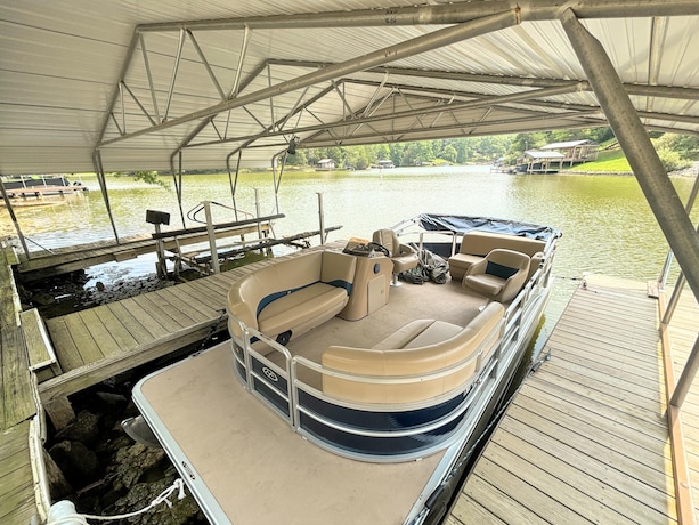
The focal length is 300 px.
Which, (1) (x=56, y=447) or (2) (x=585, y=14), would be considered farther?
(1) (x=56, y=447)

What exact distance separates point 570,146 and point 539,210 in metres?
19.2

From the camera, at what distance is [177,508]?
7.53ft

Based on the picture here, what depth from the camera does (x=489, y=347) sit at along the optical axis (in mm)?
2320

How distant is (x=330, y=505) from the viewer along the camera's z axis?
5.63 ft

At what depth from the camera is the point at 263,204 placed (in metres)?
14.5

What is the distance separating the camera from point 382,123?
814 cm

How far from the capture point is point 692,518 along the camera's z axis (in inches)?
65.4

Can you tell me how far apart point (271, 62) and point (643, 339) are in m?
6.30

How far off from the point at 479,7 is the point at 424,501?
2.55m

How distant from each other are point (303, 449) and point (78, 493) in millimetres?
2078

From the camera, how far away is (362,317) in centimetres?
382

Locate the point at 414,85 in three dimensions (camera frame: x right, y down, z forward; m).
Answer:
(1.09, -2.98, 5.19)

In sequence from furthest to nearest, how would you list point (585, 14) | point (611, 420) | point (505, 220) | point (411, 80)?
point (505, 220) > point (411, 80) > point (611, 420) > point (585, 14)

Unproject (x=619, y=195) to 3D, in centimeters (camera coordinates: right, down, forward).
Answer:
(1165, -286, 1341)

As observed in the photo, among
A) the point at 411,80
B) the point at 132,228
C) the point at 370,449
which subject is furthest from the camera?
the point at 132,228

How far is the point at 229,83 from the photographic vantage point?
5.67 m

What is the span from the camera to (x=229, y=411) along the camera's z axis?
2390 millimetres

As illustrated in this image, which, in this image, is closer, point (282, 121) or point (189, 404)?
point (189, 404)

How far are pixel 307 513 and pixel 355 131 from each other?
888 cm

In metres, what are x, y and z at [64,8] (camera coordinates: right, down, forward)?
(-2.91, -2.59, 3.09)

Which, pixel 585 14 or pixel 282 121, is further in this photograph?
pixel 282 121

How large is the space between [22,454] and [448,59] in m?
4.92
